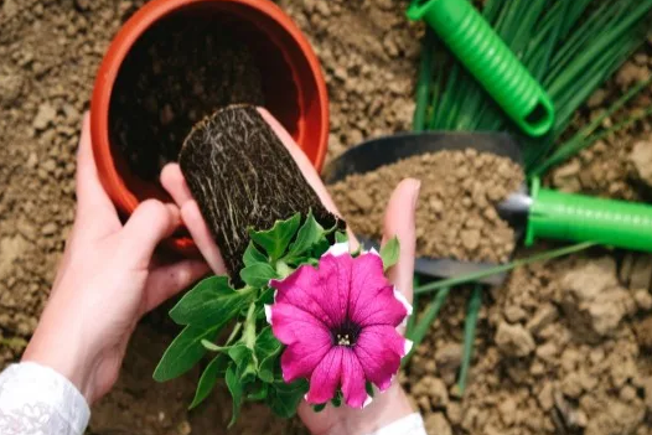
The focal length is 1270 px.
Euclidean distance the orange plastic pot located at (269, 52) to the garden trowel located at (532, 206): 198 mm
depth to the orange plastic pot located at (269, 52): 811 mm
